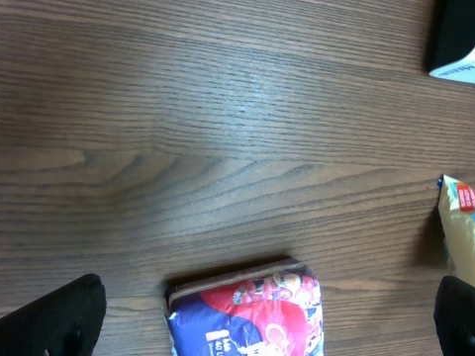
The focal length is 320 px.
> In the end effector frame, what up/down move lines me up with the packet seen at x=247, y=311, in centimeters? Answer in a sentence.
The vertical component of the packet seen at x=247, y=311's offset from the gripper axis, in the wrist image, is 12.4 cm down.
> Where is the packet seen at x=247, y=311 left-right relative to the gripper fingers, and how far, in centimeters? Answer in a sentence.
The lateral move that lines the hand up with the packet seen at x=247, y=311 is 1.2 cm left.
> How far in front of the end effector tip, along its axis, is the packet seen at x=247, y=311, in centimeters? Answer in a sentence.
The approach depth from the fingertips to the packet seen at x=247, y=311 is about 10.2 cm.
